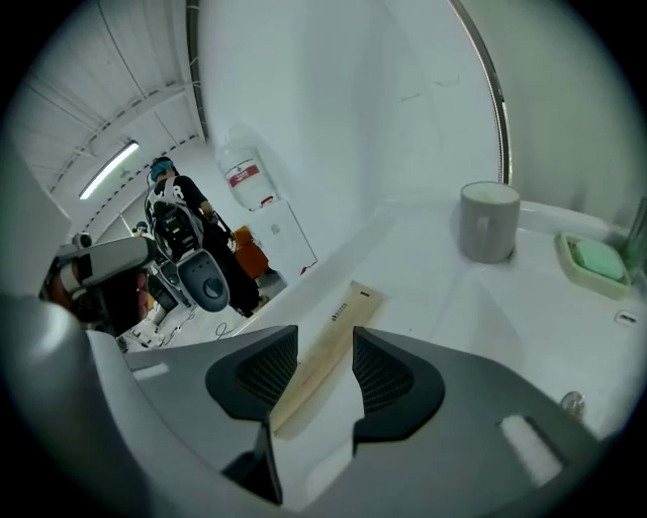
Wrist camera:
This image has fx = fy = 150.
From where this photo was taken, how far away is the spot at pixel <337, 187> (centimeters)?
About 50.1cm

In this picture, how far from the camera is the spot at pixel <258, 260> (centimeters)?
About 167.3cm

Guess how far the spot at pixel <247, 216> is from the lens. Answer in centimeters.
About 93.6cm

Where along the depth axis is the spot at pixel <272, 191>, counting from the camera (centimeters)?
About 94.5cm

